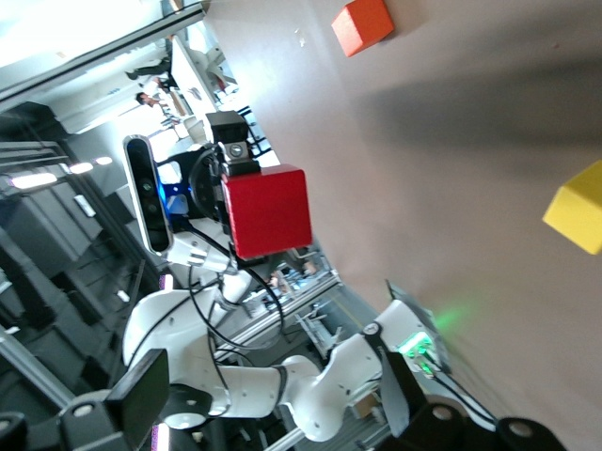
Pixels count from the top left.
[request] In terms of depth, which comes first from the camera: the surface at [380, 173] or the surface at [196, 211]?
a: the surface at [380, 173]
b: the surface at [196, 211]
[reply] b
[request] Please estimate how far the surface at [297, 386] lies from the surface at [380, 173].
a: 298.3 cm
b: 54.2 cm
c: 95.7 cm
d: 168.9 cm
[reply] b
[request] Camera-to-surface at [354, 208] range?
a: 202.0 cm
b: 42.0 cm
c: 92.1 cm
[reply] c
